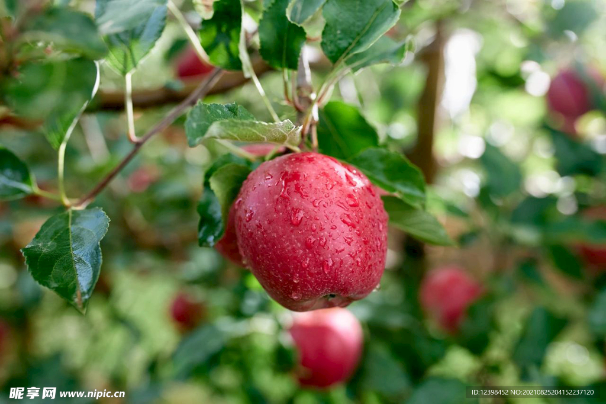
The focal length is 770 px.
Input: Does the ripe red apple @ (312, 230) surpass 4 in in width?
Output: Nope
